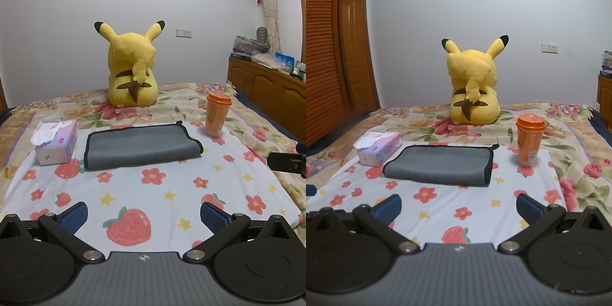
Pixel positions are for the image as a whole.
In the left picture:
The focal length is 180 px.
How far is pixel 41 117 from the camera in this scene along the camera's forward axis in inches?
27.28

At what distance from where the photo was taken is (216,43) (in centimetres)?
159.0

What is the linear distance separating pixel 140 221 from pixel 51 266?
25.9cm

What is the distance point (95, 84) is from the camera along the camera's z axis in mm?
1600

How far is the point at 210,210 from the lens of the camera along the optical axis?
119mm

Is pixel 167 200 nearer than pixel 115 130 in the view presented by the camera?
Yes

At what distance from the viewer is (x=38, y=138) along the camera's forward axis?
1.247ft

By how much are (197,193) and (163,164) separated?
11.7 centimetres

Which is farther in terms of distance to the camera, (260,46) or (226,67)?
(226,67)

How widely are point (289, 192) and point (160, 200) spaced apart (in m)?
0.353

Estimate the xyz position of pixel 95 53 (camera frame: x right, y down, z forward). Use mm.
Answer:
(-532, -963, 1427)

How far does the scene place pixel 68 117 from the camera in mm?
714

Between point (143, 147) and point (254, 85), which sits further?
point (254, 85)

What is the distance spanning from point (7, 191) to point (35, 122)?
446mm

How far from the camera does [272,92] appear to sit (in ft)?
4.022

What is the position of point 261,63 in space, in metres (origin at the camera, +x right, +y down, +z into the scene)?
(1.041, -0.866, 1.280)

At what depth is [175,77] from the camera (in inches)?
69.44
